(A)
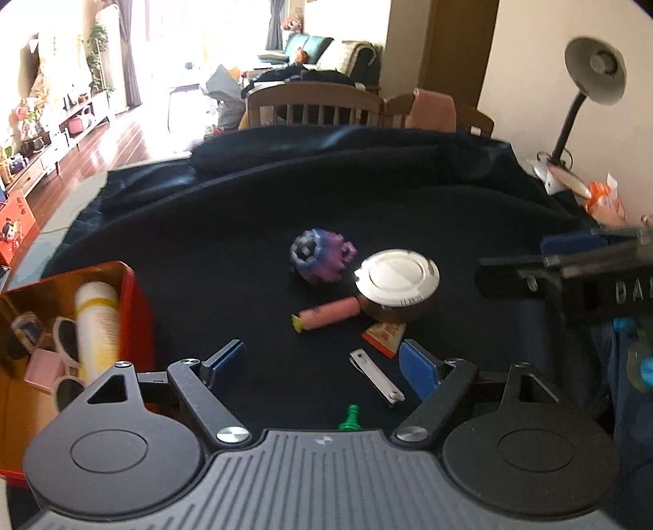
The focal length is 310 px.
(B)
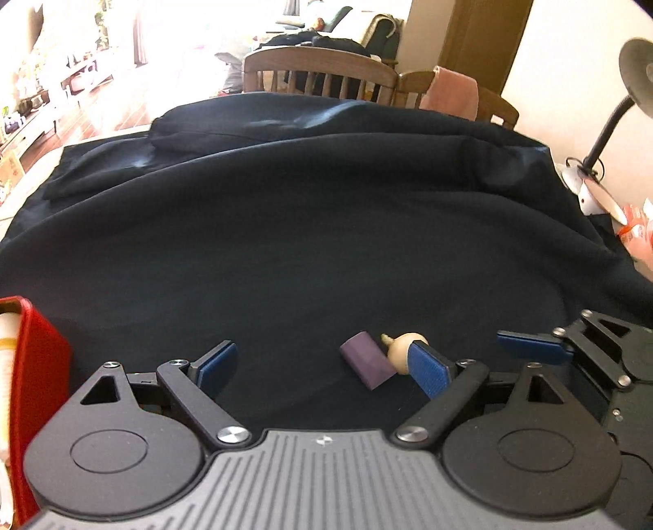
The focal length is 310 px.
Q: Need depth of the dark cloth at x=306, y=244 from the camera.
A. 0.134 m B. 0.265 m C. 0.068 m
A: B
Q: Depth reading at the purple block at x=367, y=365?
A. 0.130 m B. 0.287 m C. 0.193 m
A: C
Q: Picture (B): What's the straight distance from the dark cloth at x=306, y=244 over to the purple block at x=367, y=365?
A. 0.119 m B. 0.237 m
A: A
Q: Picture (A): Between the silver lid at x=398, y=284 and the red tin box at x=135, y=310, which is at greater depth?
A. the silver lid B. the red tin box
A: A
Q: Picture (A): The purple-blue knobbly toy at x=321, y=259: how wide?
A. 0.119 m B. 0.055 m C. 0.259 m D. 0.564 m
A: B
